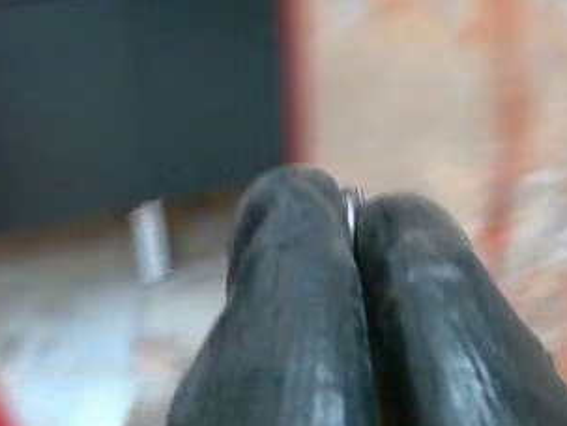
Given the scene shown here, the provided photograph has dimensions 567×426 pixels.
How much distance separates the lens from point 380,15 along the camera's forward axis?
41.1cm

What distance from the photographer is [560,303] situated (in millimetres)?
604

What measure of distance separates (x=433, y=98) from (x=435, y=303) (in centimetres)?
40.0

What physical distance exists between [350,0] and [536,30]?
13.0cm

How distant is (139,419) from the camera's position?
3.721 ft

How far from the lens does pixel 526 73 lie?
0.47m

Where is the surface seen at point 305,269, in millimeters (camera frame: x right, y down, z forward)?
(2, 5, 68)

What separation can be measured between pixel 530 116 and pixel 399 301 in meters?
0.45

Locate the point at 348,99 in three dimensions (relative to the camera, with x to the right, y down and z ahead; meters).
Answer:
(0.036, -0.064, 0.430)

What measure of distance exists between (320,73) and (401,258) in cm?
35.0

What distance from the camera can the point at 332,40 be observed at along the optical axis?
0.41 meters

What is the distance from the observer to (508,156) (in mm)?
499

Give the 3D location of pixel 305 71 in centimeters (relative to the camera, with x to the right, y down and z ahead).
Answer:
(1.2, -7.6, 41.1)

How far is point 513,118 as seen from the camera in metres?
0.48

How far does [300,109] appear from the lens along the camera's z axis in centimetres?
42.8

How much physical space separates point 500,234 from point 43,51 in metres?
0.67

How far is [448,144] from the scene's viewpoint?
0.47 meters
